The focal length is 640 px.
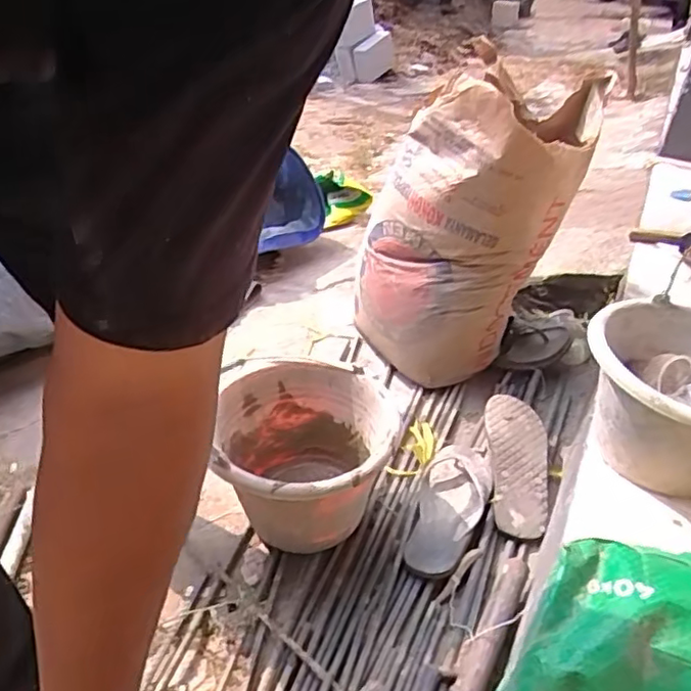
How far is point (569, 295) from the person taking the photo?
1361 millimetres

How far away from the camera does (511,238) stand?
1.042 m

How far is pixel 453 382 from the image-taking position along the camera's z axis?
1246mm

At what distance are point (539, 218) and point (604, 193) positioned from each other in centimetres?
67.6

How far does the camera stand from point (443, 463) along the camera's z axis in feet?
3.432

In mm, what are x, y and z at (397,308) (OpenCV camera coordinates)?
(94, -68, 1169)

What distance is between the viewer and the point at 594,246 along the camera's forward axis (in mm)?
1343

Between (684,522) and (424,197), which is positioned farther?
(424,197)

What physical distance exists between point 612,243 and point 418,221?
486 mm

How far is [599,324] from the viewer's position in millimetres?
776

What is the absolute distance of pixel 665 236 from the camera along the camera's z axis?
52.05 inches

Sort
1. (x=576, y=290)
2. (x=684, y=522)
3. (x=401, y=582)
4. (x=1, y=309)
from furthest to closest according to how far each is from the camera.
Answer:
(x=576, y=290)
(x=1, y=309)
(x=401, y=582)
(x=684, y=522)

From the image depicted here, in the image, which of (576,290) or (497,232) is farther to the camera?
(576,290)

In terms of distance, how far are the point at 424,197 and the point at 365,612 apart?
64.6 cm

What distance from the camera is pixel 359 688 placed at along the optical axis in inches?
30.60

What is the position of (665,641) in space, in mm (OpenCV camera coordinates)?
(167, 155, 337)

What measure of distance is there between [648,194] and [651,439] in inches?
39.49

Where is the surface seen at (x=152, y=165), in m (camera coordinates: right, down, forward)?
(-0.072, -0.067, 0.241)

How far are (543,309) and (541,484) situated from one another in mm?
440

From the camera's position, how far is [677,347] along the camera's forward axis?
84.5 cm

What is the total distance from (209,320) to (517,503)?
792 mm

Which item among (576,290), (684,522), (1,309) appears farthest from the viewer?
(576,290)

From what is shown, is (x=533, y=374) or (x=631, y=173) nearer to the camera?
(x=533, y=374)
